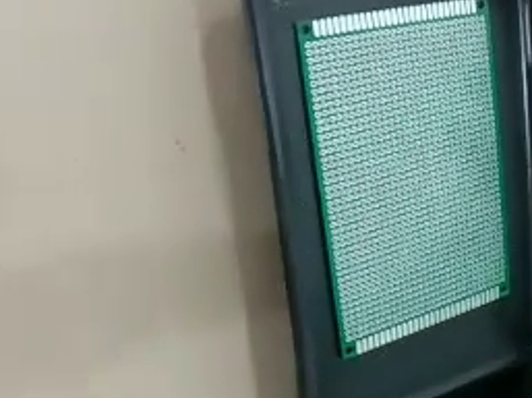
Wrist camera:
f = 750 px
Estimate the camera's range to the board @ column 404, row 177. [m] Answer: Maybe 0.254 m.
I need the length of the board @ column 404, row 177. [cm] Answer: I'd put the board @ column 404, row 177 at 11.4 cm.
